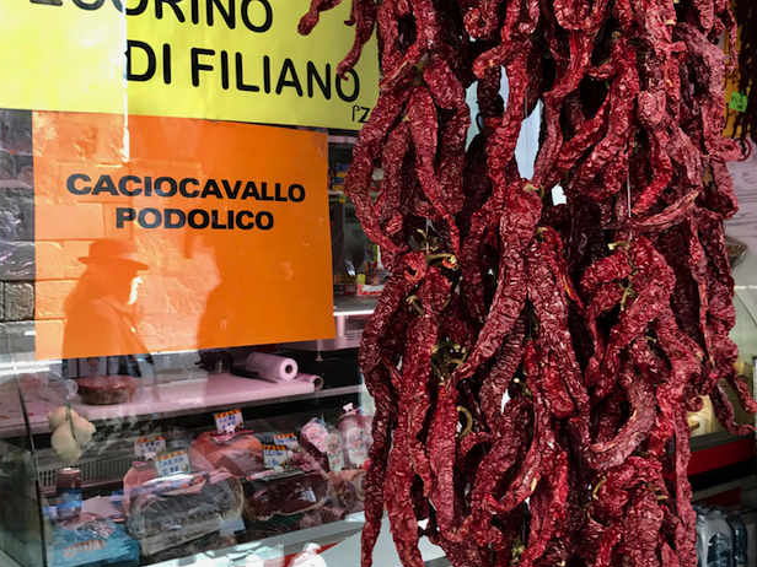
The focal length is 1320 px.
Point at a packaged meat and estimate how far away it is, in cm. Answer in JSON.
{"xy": [183, 509], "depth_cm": 270.5}
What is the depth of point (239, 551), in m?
2.77
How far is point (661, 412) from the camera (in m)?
2.17
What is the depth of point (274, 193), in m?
2.78
